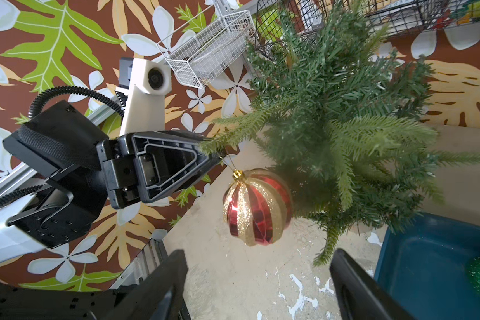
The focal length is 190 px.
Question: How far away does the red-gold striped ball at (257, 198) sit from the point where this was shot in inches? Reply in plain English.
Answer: The distance between the lens and the red-gold striped ball at (257, 198) is 6.7 inches.

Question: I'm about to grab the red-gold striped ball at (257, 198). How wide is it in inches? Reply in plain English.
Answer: The true width of the red-gold striped ball at (257, 198) is 2.6 inches.

